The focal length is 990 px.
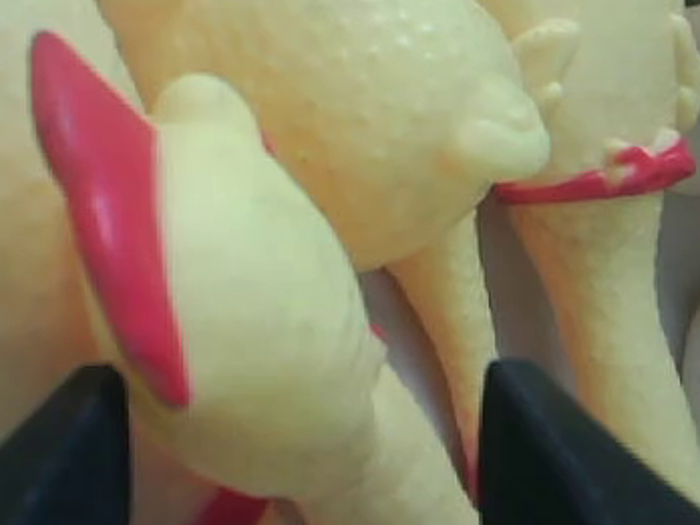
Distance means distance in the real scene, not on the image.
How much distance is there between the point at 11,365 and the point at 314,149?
72mm

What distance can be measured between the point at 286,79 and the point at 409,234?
0.041m

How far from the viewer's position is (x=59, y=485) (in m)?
0.090

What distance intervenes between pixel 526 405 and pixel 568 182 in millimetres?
149

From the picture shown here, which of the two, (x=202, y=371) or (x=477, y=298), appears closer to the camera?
(x=202, y=371)

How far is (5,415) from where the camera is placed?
13.7 centimetres

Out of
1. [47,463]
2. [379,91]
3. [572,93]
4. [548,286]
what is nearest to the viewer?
[47,463]

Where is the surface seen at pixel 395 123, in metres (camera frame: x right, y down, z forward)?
(0.008, -0.026, 0.182)

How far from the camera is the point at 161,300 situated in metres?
0.103

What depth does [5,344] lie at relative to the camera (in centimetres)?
13.3

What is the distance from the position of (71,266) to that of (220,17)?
69 mm

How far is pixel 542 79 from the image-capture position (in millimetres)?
233

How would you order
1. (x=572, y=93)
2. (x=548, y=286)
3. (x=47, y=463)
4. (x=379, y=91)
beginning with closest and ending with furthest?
(x=47, y=463) → (x=379, y=91) → (x=572, y=93) → (x=548, y=286)

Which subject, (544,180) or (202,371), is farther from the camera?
(544,180)

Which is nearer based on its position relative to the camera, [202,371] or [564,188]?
[202,371]

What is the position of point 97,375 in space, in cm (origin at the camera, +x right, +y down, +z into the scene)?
(-2.8, 1.3, 11.2)

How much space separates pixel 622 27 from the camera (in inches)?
9.50

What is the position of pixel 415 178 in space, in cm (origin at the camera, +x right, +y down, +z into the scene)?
(1.2, -1.6, 18.8)

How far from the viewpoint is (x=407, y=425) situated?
17.1 centimetres

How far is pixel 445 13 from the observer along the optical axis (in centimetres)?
18.7

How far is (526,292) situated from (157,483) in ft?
0.535

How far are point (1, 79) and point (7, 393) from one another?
4.3 centimetres

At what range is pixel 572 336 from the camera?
0.267 meters
